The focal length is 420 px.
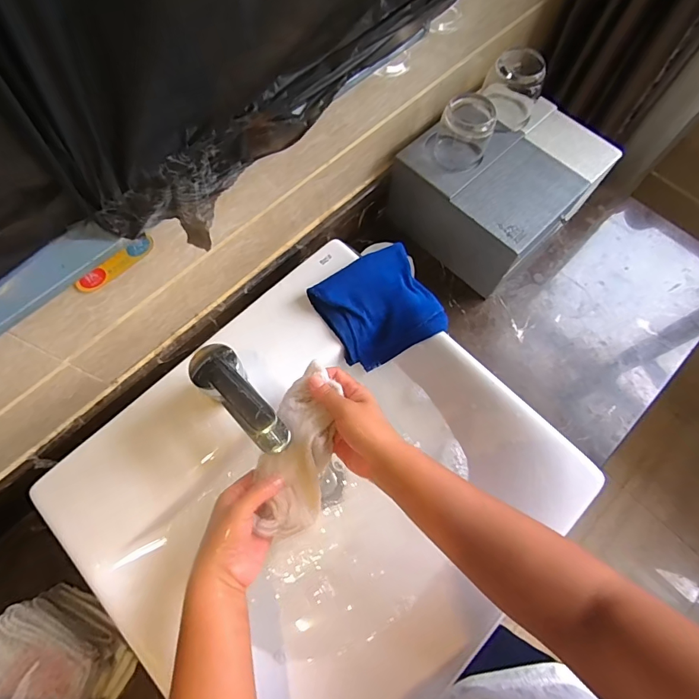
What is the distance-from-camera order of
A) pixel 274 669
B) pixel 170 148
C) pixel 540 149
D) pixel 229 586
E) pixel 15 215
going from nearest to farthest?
pixel 15 215 → pixel 170 148 → pixel 229 586 → pixel 274 669 → pixel 540 149

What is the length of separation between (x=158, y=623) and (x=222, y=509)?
134 mm

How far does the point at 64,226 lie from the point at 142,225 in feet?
0.174

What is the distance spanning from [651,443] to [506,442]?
3.774 feet

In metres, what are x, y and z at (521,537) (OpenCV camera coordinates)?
(0.141, 0.155, 0.354)

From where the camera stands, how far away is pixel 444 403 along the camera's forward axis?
52.2 centimetres

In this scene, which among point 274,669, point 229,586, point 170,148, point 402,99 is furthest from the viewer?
point 402,99

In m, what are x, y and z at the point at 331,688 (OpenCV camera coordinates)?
(-0.017, 0.328, 0.416)

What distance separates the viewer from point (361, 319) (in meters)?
0.516

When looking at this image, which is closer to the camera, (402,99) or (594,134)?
(402,99)

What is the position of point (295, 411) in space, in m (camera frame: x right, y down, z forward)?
(-0.055, 0.063, 0.431)

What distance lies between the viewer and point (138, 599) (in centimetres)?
42.7

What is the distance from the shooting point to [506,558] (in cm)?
35.0

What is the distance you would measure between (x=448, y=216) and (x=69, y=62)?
19.38 inches

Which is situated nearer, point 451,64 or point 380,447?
point 380,447

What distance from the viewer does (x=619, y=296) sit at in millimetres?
702

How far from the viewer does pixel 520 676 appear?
0.416m

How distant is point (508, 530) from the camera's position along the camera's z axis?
0.359 m

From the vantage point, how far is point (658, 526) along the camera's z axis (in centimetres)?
123.8

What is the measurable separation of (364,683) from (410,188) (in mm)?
614

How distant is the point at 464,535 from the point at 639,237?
658 mm

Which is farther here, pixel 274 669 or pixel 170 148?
pixel 274 669

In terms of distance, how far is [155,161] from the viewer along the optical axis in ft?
1.009
